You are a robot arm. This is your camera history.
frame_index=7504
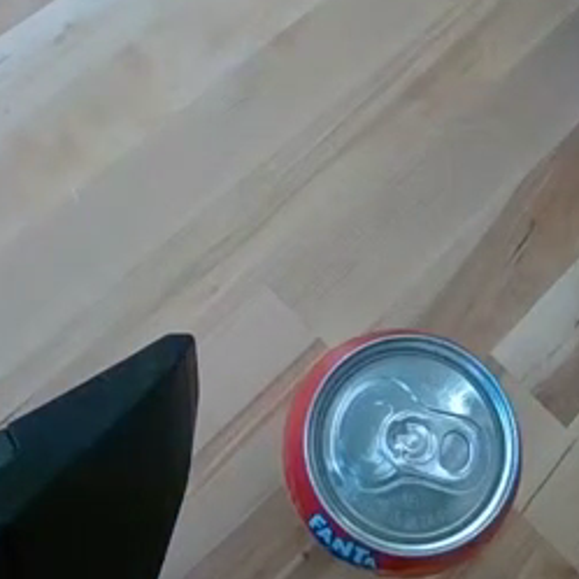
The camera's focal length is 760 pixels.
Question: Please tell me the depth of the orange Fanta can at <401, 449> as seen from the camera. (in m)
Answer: 0.187

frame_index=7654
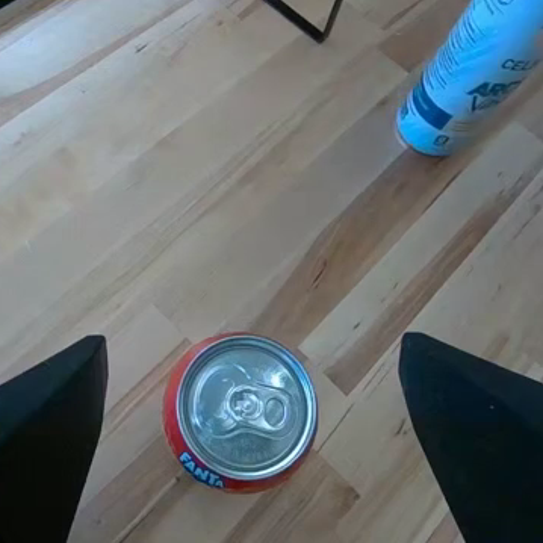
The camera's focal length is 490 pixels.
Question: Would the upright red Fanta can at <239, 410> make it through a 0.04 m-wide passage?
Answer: No

